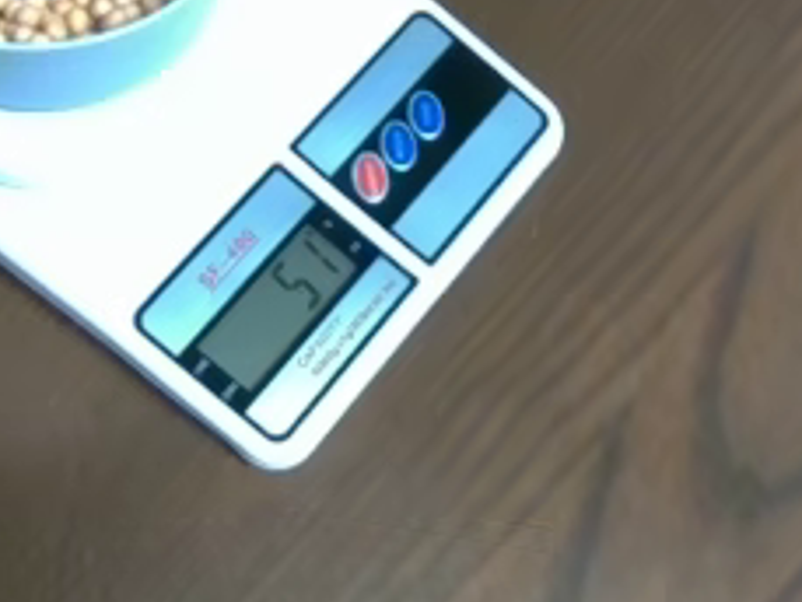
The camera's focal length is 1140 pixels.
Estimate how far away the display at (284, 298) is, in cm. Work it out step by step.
Real size ≈ 5.2 cm
Edges: (224, 368), (335, 242)
Apparent size = √((335 − 224)² + (368 − 242)²) = 168 px
Distance from the camera = focal length × real size / apparent size = 1140 × 5.2 / 168 = 35.3 cm
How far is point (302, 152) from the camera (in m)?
0.343
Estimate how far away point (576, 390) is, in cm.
35.6
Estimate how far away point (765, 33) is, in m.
0.403
